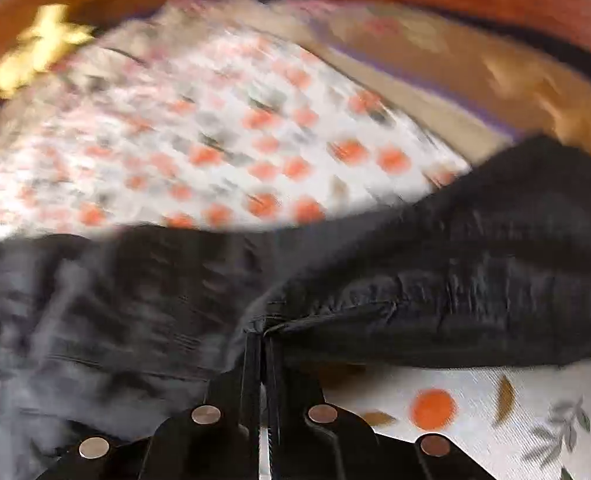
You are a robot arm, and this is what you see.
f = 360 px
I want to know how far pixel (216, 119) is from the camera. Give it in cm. Roughly 39.9 centimeters.
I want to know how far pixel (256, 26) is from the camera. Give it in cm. Depth: 52.3 centimeters.
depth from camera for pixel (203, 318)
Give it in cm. The depth is 19.0 centimeters.
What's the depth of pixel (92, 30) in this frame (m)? The depth is 1.001 meters.
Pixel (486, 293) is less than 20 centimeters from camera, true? Yes
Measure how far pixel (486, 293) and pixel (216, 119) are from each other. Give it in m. They're about 0.352 meters apart.
